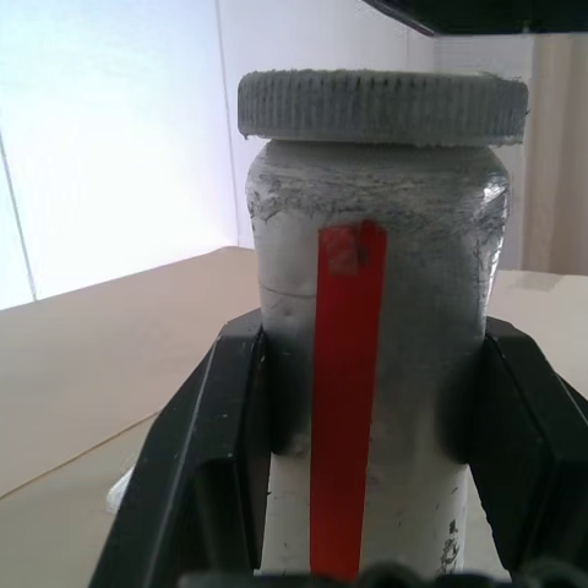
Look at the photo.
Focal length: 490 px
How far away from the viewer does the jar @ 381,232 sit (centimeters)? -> About 6.6 centimeters.
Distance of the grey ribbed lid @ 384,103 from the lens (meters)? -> About 0.063 meters.
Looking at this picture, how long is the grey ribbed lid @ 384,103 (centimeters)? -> About 4.2 centimeters.
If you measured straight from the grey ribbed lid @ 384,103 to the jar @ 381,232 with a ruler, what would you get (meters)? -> About 0.017 meters.
